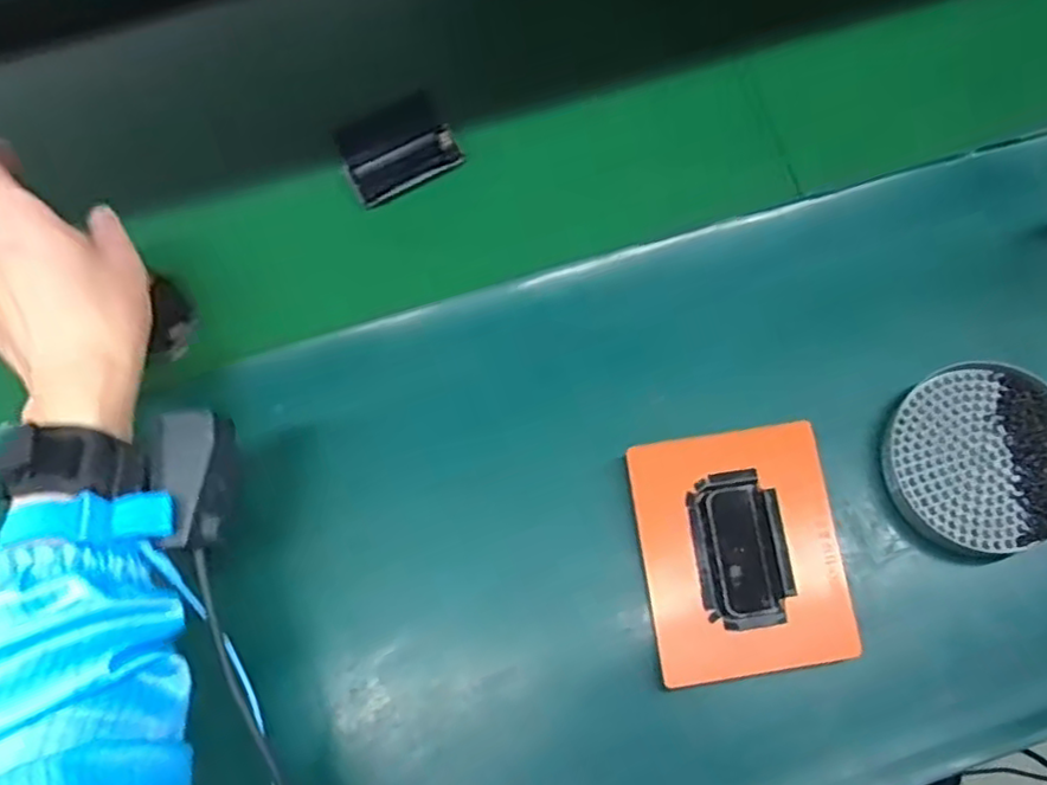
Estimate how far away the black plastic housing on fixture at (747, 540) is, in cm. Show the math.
Endpoints: (727, 472), (754, 629)
Real size ≈ 9.2 cm
Size in pixels = √((754 - 727)² + (629 - 472)²) = 159 px
Focal length ≈ 740 px
Distance = focal length · real size / size in pixels = 740 · 9.2 / 159 = 42.8 cm
